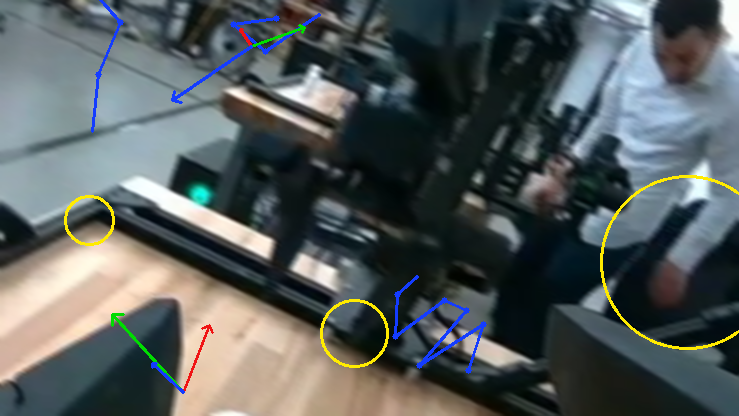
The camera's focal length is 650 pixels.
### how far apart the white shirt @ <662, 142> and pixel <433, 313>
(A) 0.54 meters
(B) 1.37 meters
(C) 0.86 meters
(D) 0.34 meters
B

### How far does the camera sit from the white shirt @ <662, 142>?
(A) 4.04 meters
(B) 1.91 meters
B

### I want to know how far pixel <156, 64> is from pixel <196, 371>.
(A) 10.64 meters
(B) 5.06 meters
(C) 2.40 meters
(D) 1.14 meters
B

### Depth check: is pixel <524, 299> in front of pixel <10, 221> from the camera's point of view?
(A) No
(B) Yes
A

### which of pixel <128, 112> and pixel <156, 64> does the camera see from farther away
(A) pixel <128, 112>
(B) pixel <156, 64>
B

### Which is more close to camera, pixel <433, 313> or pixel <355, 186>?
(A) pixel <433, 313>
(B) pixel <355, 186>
B

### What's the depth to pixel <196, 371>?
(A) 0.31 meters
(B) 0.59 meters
B

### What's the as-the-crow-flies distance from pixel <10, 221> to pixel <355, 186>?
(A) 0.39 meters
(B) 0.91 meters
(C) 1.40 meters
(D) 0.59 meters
A

